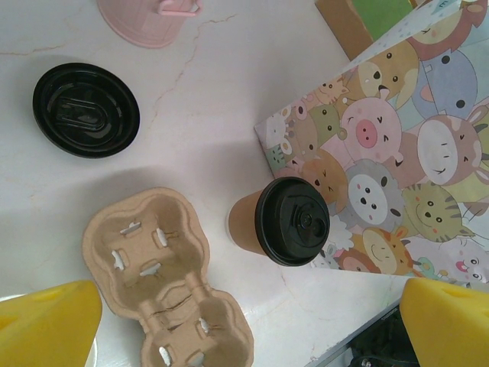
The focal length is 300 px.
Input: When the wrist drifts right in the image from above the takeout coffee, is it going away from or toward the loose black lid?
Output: away from
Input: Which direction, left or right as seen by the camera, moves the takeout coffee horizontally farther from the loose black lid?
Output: right
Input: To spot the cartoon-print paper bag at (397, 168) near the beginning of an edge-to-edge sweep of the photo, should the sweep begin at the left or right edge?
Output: right
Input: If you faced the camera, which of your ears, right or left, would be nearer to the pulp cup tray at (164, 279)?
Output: right
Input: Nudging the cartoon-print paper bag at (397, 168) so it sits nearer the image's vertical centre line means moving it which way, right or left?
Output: left
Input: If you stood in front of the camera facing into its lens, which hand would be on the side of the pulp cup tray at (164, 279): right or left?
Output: right
